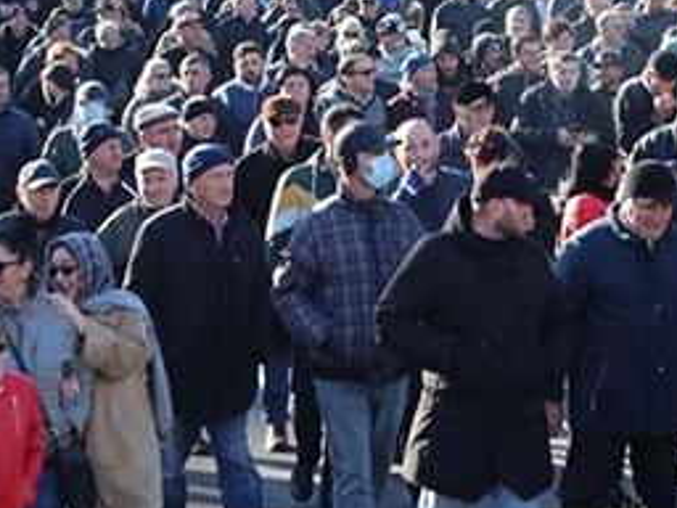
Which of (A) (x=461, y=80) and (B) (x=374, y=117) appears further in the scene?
(A) (x=461, y=80)

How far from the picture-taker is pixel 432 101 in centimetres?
1753

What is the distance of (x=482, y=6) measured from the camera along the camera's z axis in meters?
28.7

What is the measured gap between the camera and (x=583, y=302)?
10230 mm

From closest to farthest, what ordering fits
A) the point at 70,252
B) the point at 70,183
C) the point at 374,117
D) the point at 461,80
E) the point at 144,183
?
the point at 70,252 < the point at 144,183 < the point at 70,183 < the point at 374,117 < the point at 461,80

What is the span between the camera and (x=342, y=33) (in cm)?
2014

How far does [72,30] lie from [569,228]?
12813 millimetres

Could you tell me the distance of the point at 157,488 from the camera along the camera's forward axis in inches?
383

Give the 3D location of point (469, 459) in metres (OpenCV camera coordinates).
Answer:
(0.42, 0.65, 9.75)

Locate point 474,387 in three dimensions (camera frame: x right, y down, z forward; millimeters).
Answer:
(433, 425, 9720)

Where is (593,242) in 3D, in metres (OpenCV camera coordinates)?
(0.86, -0.04, 10.25)

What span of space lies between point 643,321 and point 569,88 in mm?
6361

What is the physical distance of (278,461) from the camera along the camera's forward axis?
13.7 m

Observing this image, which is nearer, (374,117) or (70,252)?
(70,252)

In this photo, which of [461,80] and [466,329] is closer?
[466,329]

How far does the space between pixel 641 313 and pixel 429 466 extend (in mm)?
920

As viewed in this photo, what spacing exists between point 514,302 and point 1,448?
6.38 ft

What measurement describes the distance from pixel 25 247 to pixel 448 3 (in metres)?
19.3

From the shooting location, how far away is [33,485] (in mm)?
8720

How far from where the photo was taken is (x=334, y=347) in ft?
35.3

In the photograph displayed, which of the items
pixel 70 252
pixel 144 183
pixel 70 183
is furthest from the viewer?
pixel 70 183

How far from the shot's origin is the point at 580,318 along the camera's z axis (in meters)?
10.2

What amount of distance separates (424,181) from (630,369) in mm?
2461
